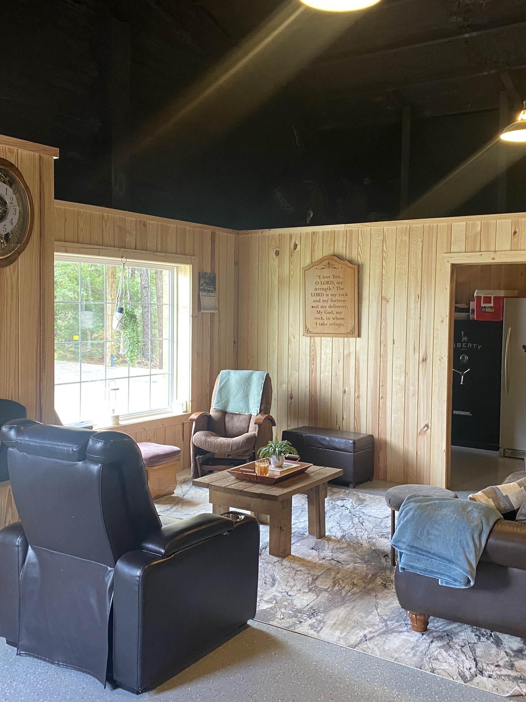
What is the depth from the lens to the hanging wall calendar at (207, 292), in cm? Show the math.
Edge pixels: (207, 272), (208, 312)
Real span across the line of sight ≈ 37.5 cm
Apparent span = √((208 - 207)² + (312 - 272)²) = 40 px
Focal length ≈ 670 px
Depth = focal length × real span / apparent span = 670 × 37.5 / 40 = 628.1 cm
